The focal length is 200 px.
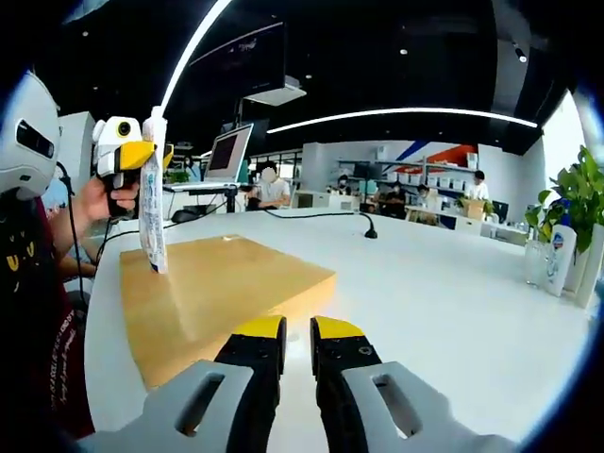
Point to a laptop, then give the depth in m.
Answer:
(226, 156), 0.768 m

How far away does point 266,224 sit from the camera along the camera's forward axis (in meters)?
0.614

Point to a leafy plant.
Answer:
(578, 193)

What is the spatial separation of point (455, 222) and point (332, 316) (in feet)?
9.796

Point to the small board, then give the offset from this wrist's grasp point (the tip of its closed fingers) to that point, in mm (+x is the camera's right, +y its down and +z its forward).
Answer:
(212, 293), offset (-88, 3, 30)

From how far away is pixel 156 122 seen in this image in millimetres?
134

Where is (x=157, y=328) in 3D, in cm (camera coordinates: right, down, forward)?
(-9.7, 6.9, 9.6)

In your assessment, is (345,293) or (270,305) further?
(345,293)

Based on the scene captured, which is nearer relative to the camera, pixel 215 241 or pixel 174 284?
pixel 174 284

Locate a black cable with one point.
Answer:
[316,214]

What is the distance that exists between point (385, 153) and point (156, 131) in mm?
5791

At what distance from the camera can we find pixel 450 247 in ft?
1.509

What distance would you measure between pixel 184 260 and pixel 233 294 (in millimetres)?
105

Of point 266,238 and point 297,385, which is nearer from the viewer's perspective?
point 297,385

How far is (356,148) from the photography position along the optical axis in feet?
17.233

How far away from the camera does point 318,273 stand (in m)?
0.219

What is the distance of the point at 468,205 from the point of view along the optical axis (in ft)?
6.590

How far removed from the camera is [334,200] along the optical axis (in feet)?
12.368

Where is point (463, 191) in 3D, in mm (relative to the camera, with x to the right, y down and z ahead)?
(4032, -883, 3595)

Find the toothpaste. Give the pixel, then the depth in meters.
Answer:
(152, 196), 0.156 meters

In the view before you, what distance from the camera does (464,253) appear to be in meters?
0.407

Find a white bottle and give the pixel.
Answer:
(562, 262)

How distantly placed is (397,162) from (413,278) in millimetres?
5456
